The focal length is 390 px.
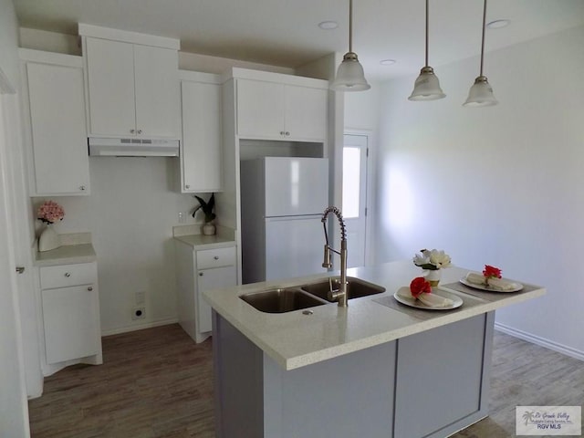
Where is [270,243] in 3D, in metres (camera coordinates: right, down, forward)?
(-0.19, 0.22, 3.51)

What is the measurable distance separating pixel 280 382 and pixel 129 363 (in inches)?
78.1

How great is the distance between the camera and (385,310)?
6.04 feet

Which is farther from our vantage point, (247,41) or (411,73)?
(411,73)

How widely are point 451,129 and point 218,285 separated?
9.55 feet

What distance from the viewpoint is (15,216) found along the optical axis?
96.4 inches

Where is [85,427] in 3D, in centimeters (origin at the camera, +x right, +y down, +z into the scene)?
(-125, 126, 237)

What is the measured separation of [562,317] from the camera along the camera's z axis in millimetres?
3361

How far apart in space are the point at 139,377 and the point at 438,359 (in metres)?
2.13

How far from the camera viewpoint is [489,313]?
2.35 m

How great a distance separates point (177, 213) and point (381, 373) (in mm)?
2640

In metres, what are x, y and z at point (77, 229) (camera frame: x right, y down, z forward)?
(-1.90, 0.09, 3.47)

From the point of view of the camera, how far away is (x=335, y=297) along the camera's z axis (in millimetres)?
1868

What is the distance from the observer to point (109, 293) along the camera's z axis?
3656 millimetres

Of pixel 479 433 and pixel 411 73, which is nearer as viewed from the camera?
pixel 479 433

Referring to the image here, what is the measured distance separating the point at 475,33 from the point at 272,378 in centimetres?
321

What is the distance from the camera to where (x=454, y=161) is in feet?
13.8

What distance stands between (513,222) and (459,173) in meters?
0.76

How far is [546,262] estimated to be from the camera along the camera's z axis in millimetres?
3443

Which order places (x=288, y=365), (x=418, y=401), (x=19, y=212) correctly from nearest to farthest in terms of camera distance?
1. (x=288, y=365)
2. (x=418, y=401)
3. (x=19, y=212)

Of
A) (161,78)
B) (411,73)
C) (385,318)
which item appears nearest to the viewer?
(385,318)

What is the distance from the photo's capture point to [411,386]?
2.06m

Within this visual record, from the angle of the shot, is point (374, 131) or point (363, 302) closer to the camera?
point (363, 302)
